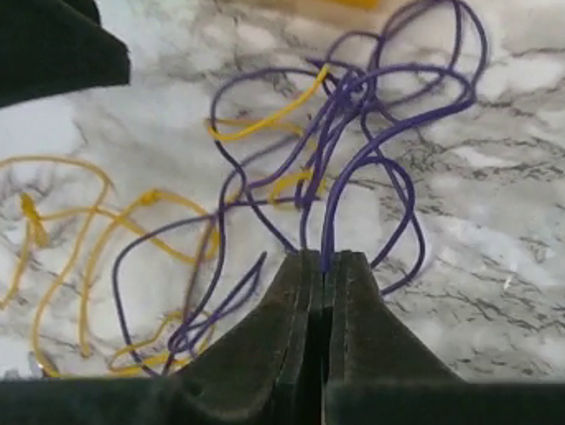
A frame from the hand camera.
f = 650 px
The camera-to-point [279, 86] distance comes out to 26.7 cm.
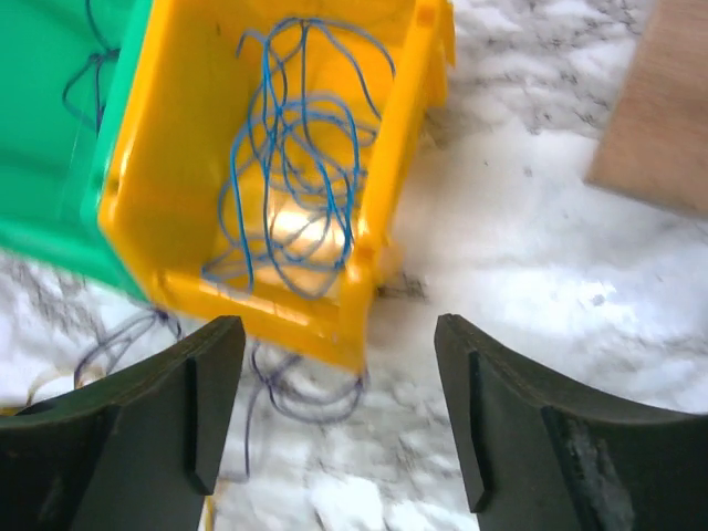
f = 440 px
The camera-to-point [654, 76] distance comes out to 19.4 cm.
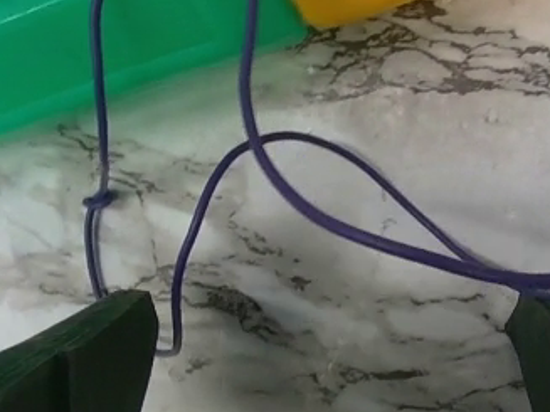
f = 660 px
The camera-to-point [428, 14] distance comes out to 14.7 cm.
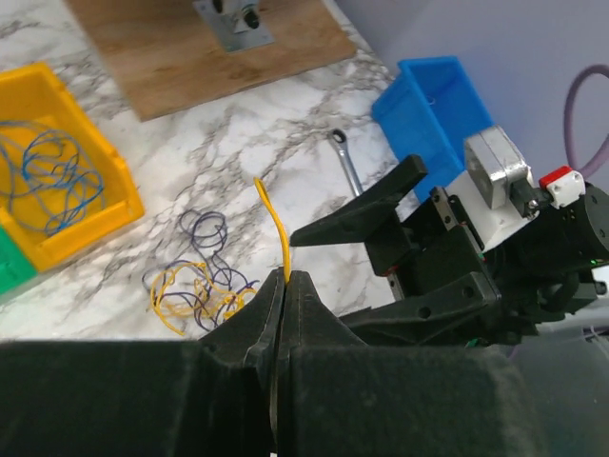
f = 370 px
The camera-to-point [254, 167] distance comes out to 54.6 cm.
